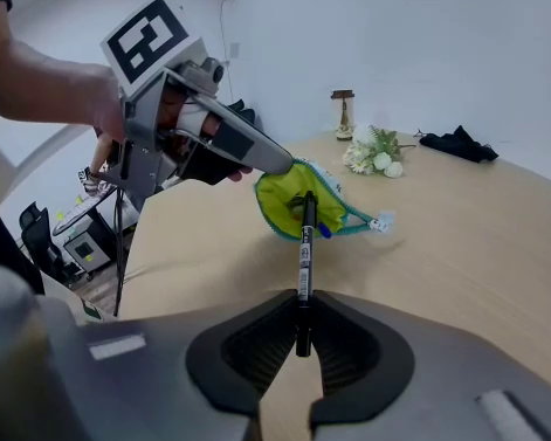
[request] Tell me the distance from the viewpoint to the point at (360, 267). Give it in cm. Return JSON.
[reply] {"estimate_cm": 20.4}
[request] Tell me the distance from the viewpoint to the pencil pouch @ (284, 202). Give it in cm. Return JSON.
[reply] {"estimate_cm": 19.0}
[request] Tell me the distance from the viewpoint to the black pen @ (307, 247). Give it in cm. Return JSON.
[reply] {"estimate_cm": 13.0}
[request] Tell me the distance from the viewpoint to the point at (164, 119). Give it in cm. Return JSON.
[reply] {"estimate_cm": 12.1}
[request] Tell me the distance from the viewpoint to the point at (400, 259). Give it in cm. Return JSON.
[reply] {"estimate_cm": 19.2}
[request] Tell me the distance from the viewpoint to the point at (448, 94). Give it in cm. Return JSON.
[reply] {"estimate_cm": 34.1}
